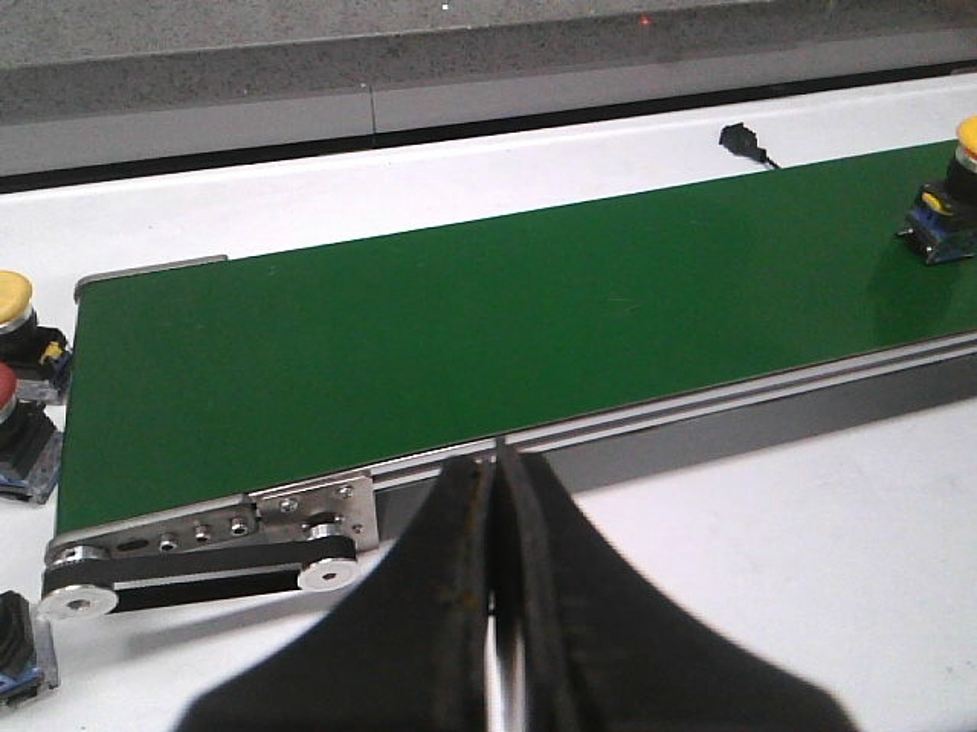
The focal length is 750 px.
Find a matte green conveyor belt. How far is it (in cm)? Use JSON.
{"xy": [246, 374], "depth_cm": 36.0}
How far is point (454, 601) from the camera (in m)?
0.074
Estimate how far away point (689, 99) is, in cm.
64.6
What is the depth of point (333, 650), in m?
0.065
